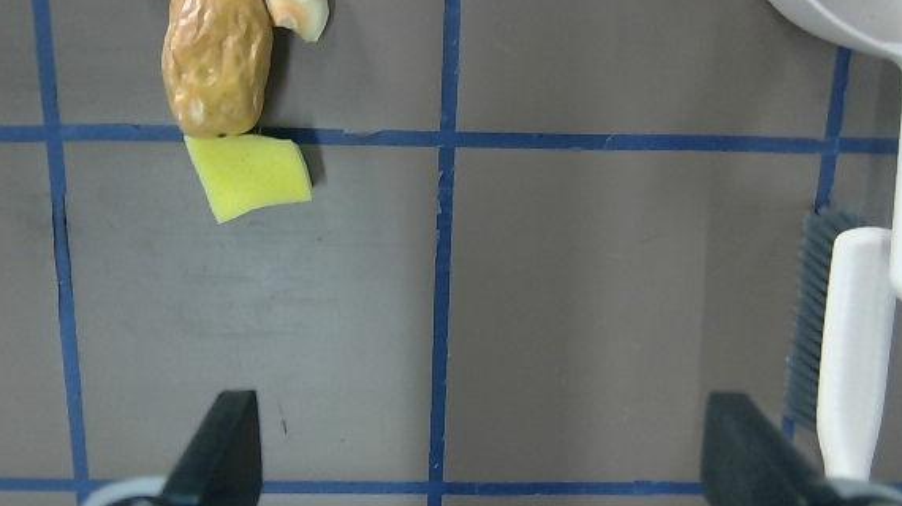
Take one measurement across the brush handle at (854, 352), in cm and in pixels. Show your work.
True size ≈ 3.8 cm
Edges: (822, 349), (888, 356)
Apparent size = √((888 − 822)² + (356 − 349)²) = 66 px
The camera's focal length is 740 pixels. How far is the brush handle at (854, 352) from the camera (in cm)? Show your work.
Depth = focal length × true size / apparent size = 740 × 3.8 / 66 = 42.6 cm
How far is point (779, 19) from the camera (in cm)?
44.1
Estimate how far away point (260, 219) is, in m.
0.46
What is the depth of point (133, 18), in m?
0.43
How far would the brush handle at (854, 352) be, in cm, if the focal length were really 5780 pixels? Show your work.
Depth = focal length × true size / apparent size = 5780 × 3.8 / 66 = 332.8 cm
